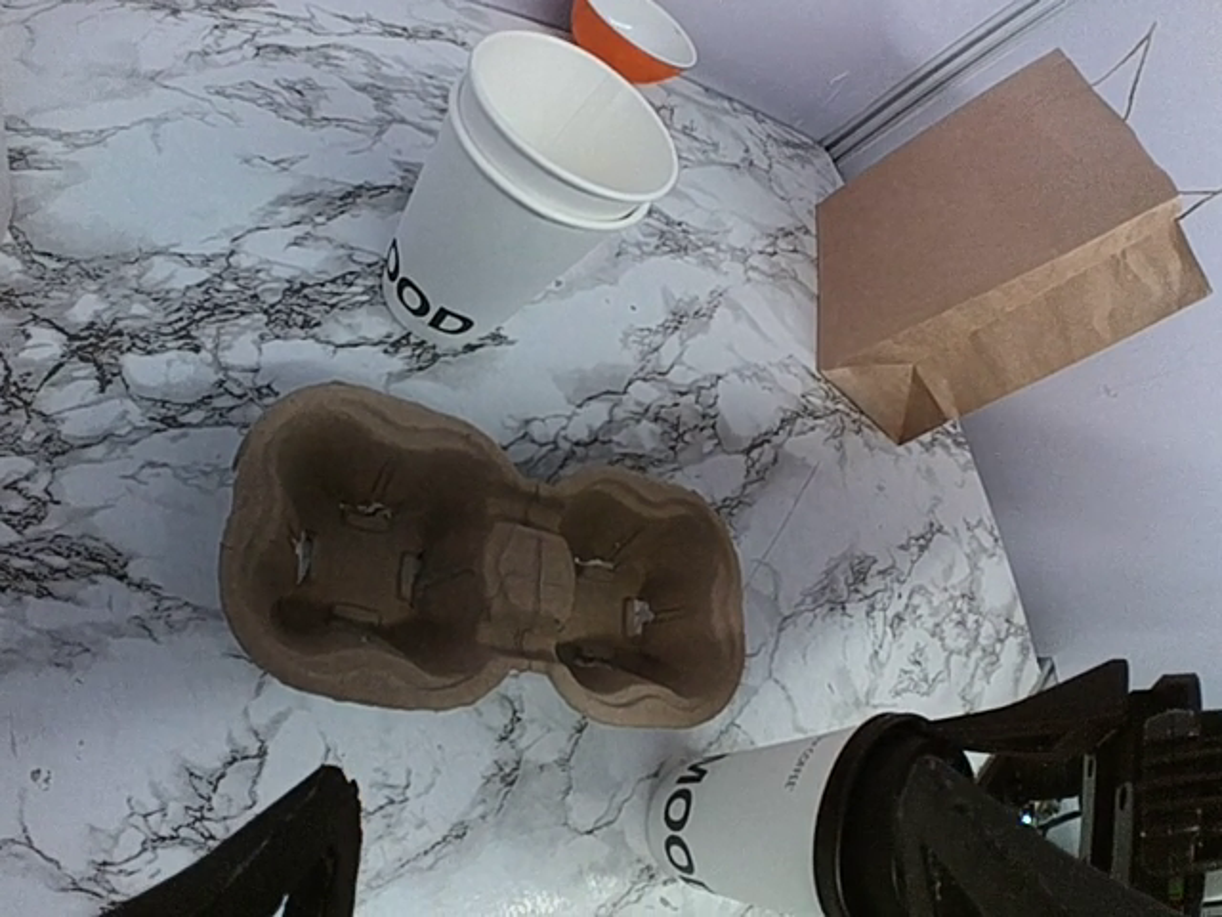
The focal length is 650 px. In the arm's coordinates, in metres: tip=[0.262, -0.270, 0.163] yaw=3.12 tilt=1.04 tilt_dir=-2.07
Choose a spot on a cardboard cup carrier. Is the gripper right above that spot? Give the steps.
Cardboard cup carrier: pixel (480, 575)
Where the gripper would land: (369, 767)
Error right in the picture ≈ 0.025 m
Error up in the picture ≈ 0.070 m
Picture right, in the arm's axes = (cos(yaw), sin(yaw)) = (cos(3.12), sin(3.12)) = (-1.000, 0.022)
Picture up, in the arm's axes = (-sin(yaw), cos(yaw)) = (-0.022, -1.000)
Move = error right × picture right + error up × picture up = 0.025 × (-1.000, 0.022) + 0.070 × (-0.022, -1.000) = (-0.027, -0.069) m
Goal = tip + move = (0.262, -0.270) + (-0.027, -0.069) = (0.235, -0.339) m
Length of the move = √((-0.027)² + (-0.069)²) = 0.074 m
Lined up (within 0.02 m)? 0.074 ≥ 0.02, so no
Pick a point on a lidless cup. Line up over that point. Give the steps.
Lidless cup: pixel (518, 191)
Where the gripper would land: (369, 767)
Error right in the picture ≈ -0.008 m (as if seen from straight overhead; perspective puts the point's pixel right of the landing spot)
Error up in the picture ≈ 0.174 m
Picture right, in the arm's axes = (cos(yaw), sin(yaw)) = (cos(3.12), sin(3.12)) = (-1.000, 0.022)
Picture up, in the arm's axes = (-sin(yaw), cos(yaw)) = (-0.022, -1.000)
Move = error right × picture right + error up × picture up = -0.008 × (-1.000, 0.022) + 0.174 × (-0.022, -1.000) = (0.004, -0.174) m
Goal = tip + move = (0.262, -0.270) + (0.004, -0.174) = (0.266, -0.444) m
Length of the move = √(0.004² + (-0.174)²) = 0.174 m
Lined up before moving (within 0.02 m)? 0.174 ≥ 0.02, so no
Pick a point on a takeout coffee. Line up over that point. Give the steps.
Takeout coffee: pixel (745, 841)
Where the gripper would land: (369, 767)
Error right in the picture ≈ 0.119 m
Error up in the picture ≈ -0.025 m
Picture right, in the arm's axes = (cos(yaw), sin(yaw)) = (cos(3.12), sin(3.12)) = (-1.000, 0.022)
Picture up, in the arm's axes = (-sin(yaw), cos(yaw)) = (-0.022, -1.000)
Move = error right × picture right + error up × picture up = 0.119 × (-1.000, 0.022) + (-0.025) × (-0.022, -1.000) = (-0.118, 0.028) m
Goal = tip + move = (0.262, -0.270) + (-0.118, 0.028) = (0.144, -0.242) m
Length of the move = √((-0.118)² + 0.028²) = 0.121 m
Lined up before moving (within 0.02 m)? 0.121 ≥ 0.02, so no
